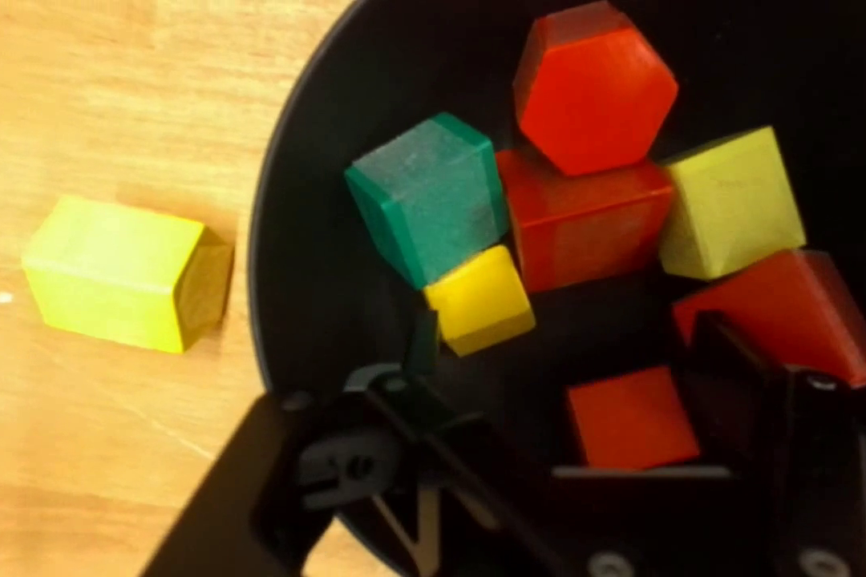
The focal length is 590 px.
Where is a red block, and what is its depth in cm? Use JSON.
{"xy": [795, 312], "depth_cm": 14.7}
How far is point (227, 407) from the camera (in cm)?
20.4
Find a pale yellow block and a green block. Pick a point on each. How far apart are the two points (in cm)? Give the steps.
Pale yellow block: pixel (731, 204), depth ≈ 15.4 cm
Green block: pixel (434, 199), depth ≈ 15.0 cm
Gap in the image plane ≈ 7.7 cm
Depth gap = 15.4 - 15.0 = 0.4 cm
Total distance = √(gap in the image plane² + depth gap²) = √(7.7² + 0.4²) = 7.7 cm
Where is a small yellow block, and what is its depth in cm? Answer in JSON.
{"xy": [482, 300], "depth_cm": 17.3}
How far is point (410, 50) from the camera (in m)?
0.14
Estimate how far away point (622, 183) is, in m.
0.16
